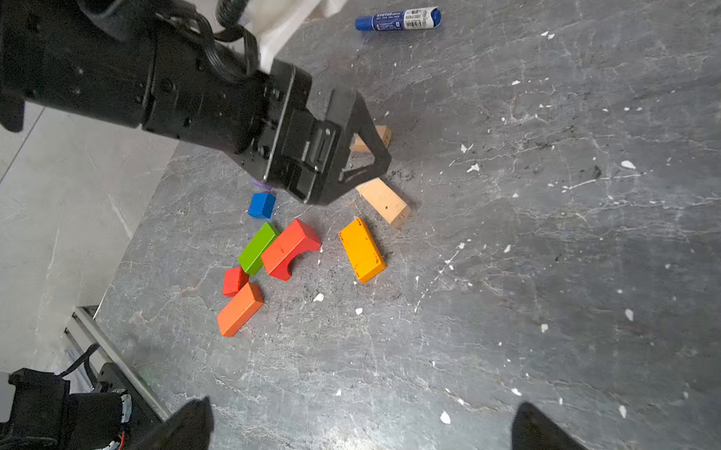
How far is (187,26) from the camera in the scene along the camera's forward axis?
16.5 centimetres

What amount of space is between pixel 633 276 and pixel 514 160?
120mm

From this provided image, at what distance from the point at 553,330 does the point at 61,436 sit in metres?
0.50

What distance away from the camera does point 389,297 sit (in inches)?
11.35

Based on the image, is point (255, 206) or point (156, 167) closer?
point (255, 206)

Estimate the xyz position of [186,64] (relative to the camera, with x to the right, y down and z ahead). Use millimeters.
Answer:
(-89, -77, 163)

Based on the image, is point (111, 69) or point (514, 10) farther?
point (514, 10)

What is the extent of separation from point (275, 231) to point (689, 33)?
1.357 ft

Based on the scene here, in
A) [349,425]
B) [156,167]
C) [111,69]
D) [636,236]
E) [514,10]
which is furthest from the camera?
[156,167]

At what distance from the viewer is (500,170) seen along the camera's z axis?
0.917 ft

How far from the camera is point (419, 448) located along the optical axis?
23.1 cm

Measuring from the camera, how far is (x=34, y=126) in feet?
1.76

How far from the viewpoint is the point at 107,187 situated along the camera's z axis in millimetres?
627

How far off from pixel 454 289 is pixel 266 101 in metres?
0.20

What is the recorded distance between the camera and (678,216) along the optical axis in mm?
207

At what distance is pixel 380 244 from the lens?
31.5cm

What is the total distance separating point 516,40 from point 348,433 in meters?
0.39

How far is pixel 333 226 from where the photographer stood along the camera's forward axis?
35.6 centimetres

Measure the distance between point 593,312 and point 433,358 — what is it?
4.64 inches

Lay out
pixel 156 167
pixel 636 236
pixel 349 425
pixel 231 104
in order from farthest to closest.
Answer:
pixel 156 167 > pixel 349 425 > pixel 636 236 > pixel 231 104

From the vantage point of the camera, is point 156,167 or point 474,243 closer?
point 474,243

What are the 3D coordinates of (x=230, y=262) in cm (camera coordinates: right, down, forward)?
(-17.8, 5.0, 42.3)

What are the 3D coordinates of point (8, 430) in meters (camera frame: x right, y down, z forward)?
(-0.344, 0.189, 0.292)
